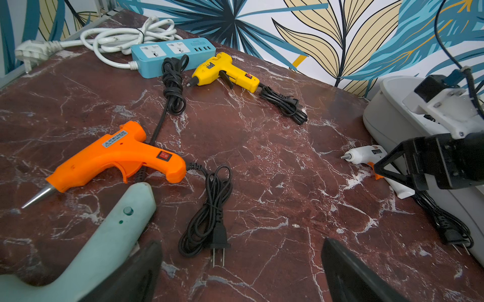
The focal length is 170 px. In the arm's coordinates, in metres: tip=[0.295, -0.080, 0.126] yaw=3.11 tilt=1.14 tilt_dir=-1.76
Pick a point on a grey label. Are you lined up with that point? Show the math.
Grey label: pixel (116, 139)
Where the gripper would land, going straight down: (206, 265)
Gap right in the picture ≈ -0.128 m
Gap up in the picture ≈ 0.117 m
Picture right, in the arm's axes = (cos(yaw), sin(yaw)) = (cos(3.11), sin(3.11)) = (-1.000, 0.032)
Picture up, in the arm's axes = (-sin(yaw), cos(yaw)) = (-0.032, -1.000)
Move = gap right × picture right + gap up × picture up = -0.128 × (-1.000, 0.032) + 0.117 × (-0.032, -1.000) = (0.124, -0.121) m
Target = tip + move = (0.295, -0.080) + (0.124, -0.121) = (0.419, -0.201) m
Length of the move = √(0.124² + (-0.121)²) = 0.173 m
Lined up (within 0.02 m)? 0.173 ≥ 0.02, so no
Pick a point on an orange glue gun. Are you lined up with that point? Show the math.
Orange glue gun: pixel (118, 156)
Where the gripper would land, going straight down: (206, 265)
Gap right in the picture ≈ -0.117 m
Gap up in the picture ≈ 0.094 m
Picture right, in the arm's axes = (cos(yaw), sin(yaw)) = (cos(3.11), sin(3.11)) = (-1.000, 0.032)
Picture up, in the arm's axes = (-sin(yaw), cos(yaw)) = (-0.032, -1.000)
Move = gap right × picture right + gap up × picture up = -0.117 × (-1.000, 0.032) + 0.094 × (-0.032, -1.000) = (0.114, -0.098) m
Target = tip + move = (0.295, -0.080) + (0.114, -0.098) = (0.409, -0.178) m
Length of the move = √(0.114² + (-0.098)²) = 0.150 m
Lined up (within 0.02 m)? 0.150 ≥ 0.02, so no
